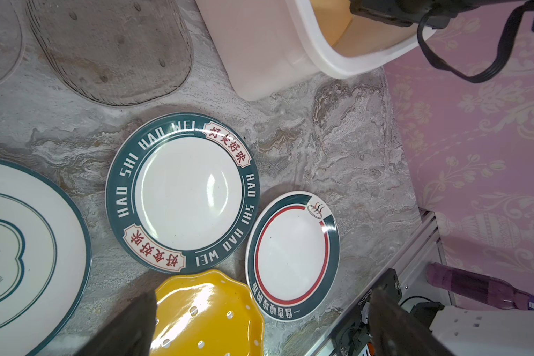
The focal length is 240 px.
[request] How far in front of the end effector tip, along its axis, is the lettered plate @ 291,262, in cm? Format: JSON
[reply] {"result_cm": 21}
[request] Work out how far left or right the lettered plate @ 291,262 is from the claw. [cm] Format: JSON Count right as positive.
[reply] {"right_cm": 5}
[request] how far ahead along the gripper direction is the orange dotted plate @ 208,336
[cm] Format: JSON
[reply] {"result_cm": 12}
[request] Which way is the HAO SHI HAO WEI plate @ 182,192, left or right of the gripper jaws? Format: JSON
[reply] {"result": "left"}
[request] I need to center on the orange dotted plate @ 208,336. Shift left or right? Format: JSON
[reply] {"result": "left"}
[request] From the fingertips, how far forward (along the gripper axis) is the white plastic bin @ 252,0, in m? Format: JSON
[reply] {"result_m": 0.19}
